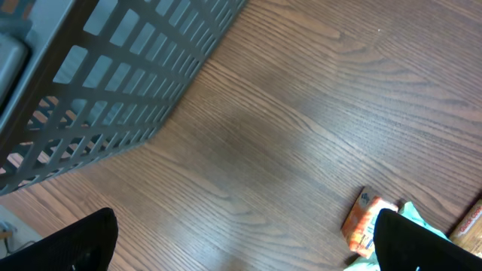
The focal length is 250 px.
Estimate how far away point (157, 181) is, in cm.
39.5
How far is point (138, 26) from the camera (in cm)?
17.5
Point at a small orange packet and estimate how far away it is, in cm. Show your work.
Pixel: (358, 225)
Endpoints: (350, 250), (381, 198)
Size in the image = sqrt((381 - 350)**2 + (250 - 198)**2) = 61 px
Actual size ~ 7.4 cm
Depth = focal length * actual size / size in the image = 250 * 7.4 / 61 = 30.3 cm
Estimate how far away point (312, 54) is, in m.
0.346
